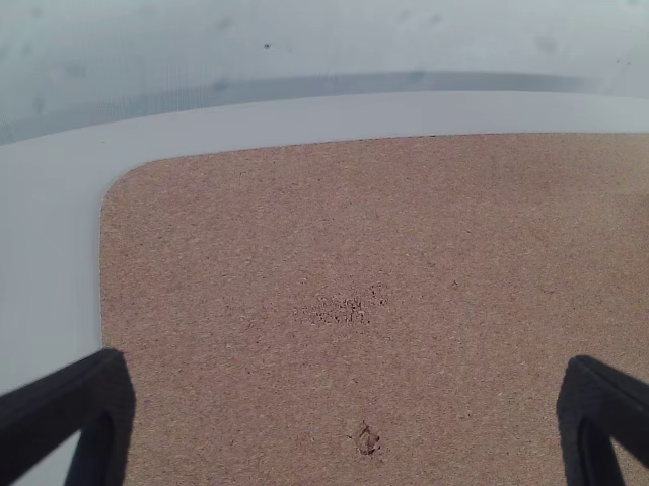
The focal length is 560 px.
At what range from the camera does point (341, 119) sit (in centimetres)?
36.9

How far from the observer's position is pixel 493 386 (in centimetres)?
27.3

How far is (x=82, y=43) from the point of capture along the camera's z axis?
54.7 centimetres

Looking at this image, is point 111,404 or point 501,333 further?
point 501,333

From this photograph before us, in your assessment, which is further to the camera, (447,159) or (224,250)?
(447,159)

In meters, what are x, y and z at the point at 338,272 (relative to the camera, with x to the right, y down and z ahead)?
(-0.006, 0.011, 0.299)

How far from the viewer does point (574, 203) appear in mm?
359

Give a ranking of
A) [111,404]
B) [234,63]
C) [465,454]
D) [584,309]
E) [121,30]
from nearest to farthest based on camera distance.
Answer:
[111,404] → [465,454] → [584,309] → [121,30] → [234,63]

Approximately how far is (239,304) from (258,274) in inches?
0.78

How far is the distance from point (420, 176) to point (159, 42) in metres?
0.411

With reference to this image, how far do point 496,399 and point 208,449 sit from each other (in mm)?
144

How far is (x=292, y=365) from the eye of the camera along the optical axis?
265 mm

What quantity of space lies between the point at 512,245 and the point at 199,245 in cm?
18.3

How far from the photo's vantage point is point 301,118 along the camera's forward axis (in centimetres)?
36.5

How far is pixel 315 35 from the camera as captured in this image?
0.641m

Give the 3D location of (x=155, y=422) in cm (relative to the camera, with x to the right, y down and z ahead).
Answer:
(-9.1, 8.0, 23.7)

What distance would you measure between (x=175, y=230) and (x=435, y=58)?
1.737 ft

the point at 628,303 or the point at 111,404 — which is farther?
the point at 628,303

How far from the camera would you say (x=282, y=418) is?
0.249 metres

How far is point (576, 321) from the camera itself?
11.92 inches

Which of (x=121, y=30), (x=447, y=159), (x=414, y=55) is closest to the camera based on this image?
(x=447, y=159)

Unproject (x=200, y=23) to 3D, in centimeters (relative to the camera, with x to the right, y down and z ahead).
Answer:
(-17.4, -26.7, 58.1)

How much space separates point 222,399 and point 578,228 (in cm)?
24.8
